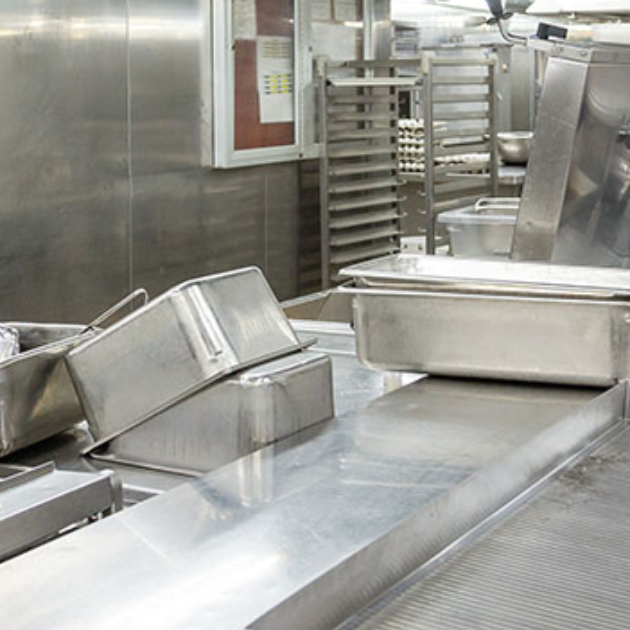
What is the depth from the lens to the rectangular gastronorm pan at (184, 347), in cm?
189.9
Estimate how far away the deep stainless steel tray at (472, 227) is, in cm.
418.0
